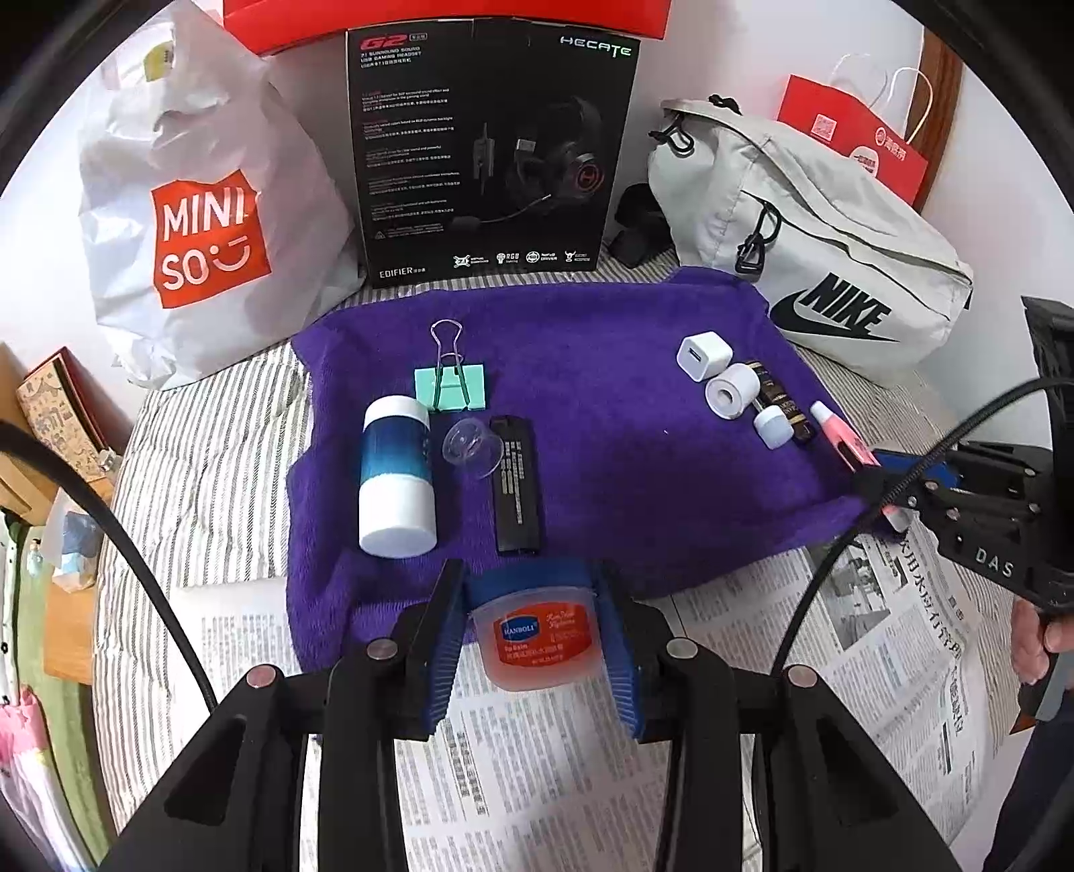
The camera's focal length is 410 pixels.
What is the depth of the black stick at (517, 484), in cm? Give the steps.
Physical size ~ 2.3 cm
Opposite edges: (492, 487), (539, 483)
Apparent size = sqrt((539 - 492)**2 + (487 - 483)**2) = 47 px
Depth = focal length * physical size / apparent size = 410 * 2.3 / 47 = 20.1 cm
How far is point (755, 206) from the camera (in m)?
0.244
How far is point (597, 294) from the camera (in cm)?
27.9
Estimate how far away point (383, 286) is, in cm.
32.1
